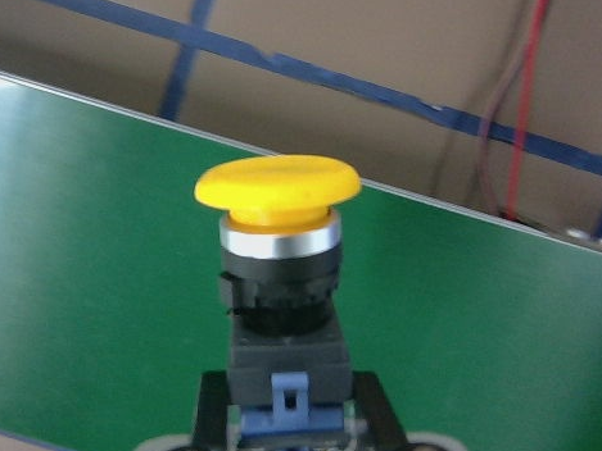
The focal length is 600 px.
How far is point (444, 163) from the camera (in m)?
0.31
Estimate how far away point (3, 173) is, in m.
0.25
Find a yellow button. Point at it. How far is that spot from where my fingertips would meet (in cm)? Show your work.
Where the fingertips would meet: at (287, 408), depth ≈ 16.0 cm
Yellow button: at (283, 192), depth ≈ 13.2 cm
Ahead = object depth − fingertip depth = 13.2 − 16.0 = -2.8 cm
Right of the fingertips ≈ -0.3 cm
Down from the fingertips ≈ -5.8 cm
Distance = √(ahead² + right² + down²) = √((-2.8)² + (-0.3)² + (-5.8)²) = 6.4 cm
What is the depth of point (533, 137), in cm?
30.7
